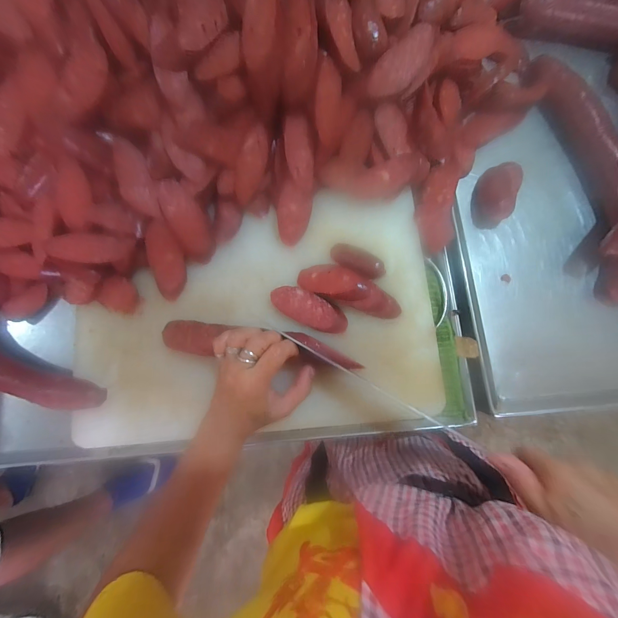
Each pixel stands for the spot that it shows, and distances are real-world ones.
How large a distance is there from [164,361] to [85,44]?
1.135 feet

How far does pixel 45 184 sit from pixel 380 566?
19.31 inches

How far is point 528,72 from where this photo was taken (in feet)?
1.353

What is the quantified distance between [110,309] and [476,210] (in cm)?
48.0

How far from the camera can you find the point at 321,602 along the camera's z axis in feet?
0.525

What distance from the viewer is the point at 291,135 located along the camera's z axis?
0.353m

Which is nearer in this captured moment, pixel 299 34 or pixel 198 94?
pixel 299 34

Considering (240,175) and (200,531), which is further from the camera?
(240,175)

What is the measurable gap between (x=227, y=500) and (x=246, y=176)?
1.188 m

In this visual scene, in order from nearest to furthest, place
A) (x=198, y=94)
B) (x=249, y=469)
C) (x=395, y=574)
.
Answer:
(x=395, y=574) → (x=198, y=94) → (x=249, y=469)

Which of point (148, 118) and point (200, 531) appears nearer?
point (200, 531)

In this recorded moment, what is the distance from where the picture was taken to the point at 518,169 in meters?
0.393

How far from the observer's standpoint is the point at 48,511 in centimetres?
89.0

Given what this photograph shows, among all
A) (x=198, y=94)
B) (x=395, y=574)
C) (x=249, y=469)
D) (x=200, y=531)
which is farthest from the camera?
(x=249, y=469)

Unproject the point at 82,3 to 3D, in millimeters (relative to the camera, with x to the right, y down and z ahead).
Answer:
(-221, -298, 301)

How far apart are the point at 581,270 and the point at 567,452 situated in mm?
1142

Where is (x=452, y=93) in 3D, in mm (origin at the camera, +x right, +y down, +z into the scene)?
(181, -273, 388)

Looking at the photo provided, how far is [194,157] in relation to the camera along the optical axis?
1.187 feet

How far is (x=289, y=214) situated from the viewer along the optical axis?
0.383m

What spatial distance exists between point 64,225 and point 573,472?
54.5 centimetres

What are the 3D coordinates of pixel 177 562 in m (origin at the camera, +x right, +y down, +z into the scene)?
(-0.117, 0.225, 0.273)

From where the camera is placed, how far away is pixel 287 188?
373 mm

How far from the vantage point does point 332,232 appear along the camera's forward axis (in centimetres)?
38.3
